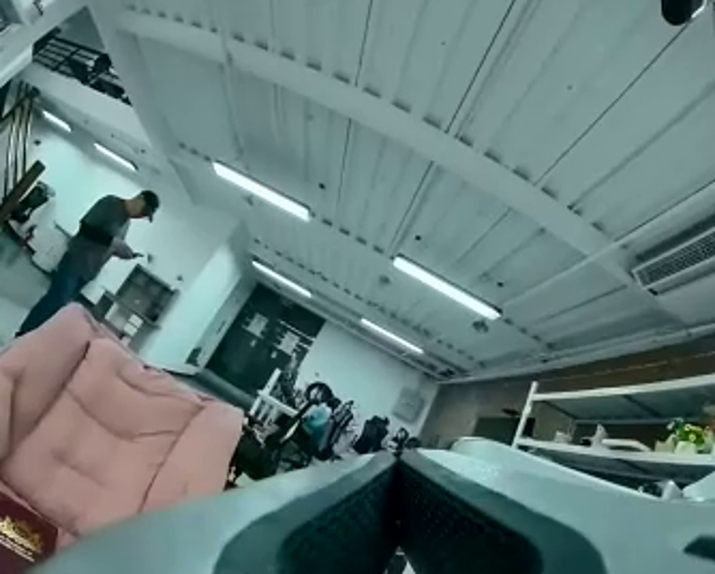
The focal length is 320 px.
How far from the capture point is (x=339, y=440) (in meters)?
4.04

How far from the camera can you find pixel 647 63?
103.9cm

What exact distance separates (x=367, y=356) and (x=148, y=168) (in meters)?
5.11

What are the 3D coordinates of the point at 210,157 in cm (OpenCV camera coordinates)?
(-205.1, -178.8, 416.9)

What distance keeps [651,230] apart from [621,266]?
36.1cm

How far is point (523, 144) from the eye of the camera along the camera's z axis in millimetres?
1890

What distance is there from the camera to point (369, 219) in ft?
11.76

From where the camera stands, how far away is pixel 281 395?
383.0 cm

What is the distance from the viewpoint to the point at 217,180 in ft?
14.64

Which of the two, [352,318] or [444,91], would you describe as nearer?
[444,91]

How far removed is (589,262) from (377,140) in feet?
6.51

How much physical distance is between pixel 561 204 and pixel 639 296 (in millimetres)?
1254

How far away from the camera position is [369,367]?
16.637 feet

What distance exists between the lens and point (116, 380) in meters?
0.81

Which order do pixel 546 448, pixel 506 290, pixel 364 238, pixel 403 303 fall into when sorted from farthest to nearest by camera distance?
pixel 403 303 > pixel 364 238 > pixel 506 290 > pixel 546 448

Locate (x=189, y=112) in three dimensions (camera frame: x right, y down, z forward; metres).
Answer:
(-2.060, -2.096, 3.459)

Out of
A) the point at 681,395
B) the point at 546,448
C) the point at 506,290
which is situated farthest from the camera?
the point at 506,290

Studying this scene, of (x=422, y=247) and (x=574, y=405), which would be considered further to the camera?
(x=422, y=247)

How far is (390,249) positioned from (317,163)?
4.422 feet

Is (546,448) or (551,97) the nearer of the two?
(551,97)

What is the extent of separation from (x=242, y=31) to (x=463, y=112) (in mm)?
1867

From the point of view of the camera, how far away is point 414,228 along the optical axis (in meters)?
3.31

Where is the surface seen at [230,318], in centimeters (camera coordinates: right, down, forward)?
(-219.5, 52.7, 540.5)
